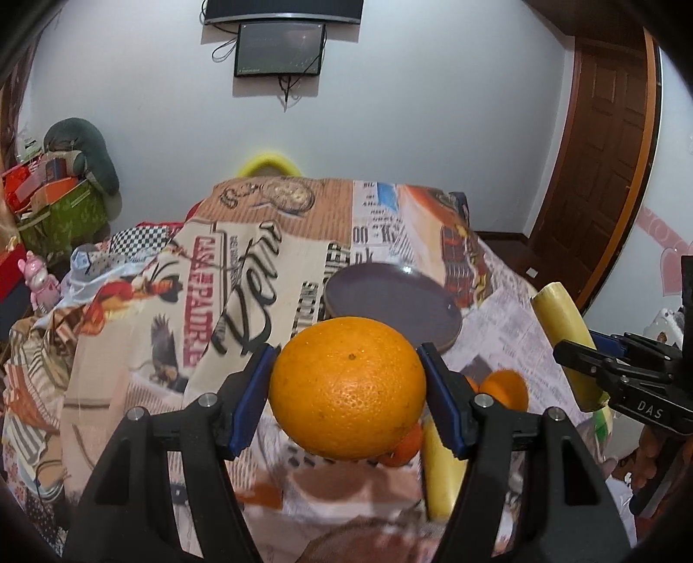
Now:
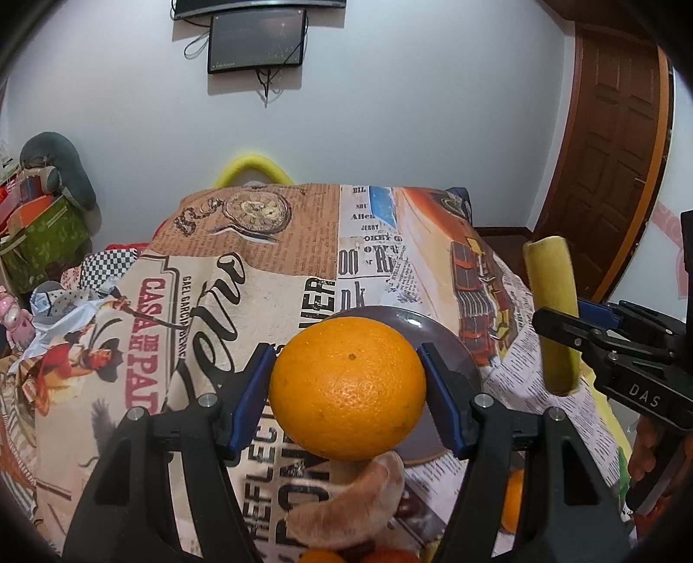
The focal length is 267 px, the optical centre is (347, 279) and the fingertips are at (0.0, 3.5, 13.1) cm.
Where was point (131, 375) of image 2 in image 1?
[190, 298]
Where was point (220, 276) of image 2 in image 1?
[263, 235]
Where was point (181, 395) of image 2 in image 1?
[237, 309]
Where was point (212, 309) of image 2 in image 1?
[259, 256]
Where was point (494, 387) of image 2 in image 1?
[471, 322]
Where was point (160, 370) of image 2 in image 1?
[214, 297]
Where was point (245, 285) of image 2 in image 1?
[282, 244]
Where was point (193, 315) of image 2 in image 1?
[245, 258]
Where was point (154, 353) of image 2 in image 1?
[210, 285]
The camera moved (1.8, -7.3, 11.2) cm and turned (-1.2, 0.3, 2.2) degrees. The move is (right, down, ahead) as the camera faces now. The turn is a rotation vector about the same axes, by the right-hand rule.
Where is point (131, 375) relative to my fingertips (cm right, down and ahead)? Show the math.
Same point in image 1: (190, 298)
Lens distortion: too large to triangulate
Depth ≈ 19.7 cm
Right of the camera ≈ -22.7 cm
Down from the camera ≈ 10.1 cm
Offset = (right, down, depth) − fingertips = (-22.7, 10.1, 19.7) − (0.0, 3.5, 13.1) = (-22.7, 6.6, 6.6) cm
If I closed now, would that point be between the fingertips? no
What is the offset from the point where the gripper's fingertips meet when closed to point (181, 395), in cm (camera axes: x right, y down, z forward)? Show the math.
Same point in image 1: (237, 309)
Lens distortion: too large to triangulate
Depth ≈ 19.5 cm
Right of the camera ≈ -15.4 cm
Down from the camera ≈ 10.8 cm
Offset = (right, down, depth) − fingertips = (-15.4, 10.8, 19.5) − (0.0, 3.5, 13.1) = (-15.4, 7.3, 6.4) cm
If I closed now, would that point be between the fingertips? no
